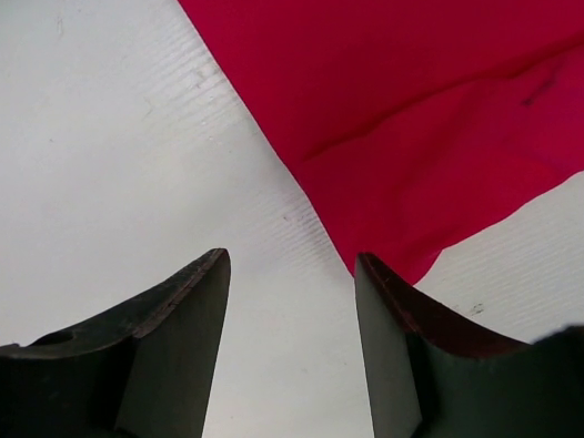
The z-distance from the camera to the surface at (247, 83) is 20.5 cm.
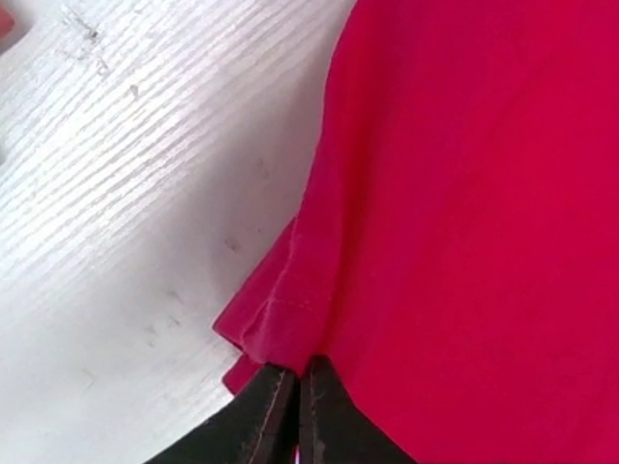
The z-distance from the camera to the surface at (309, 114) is 23.3 cm.
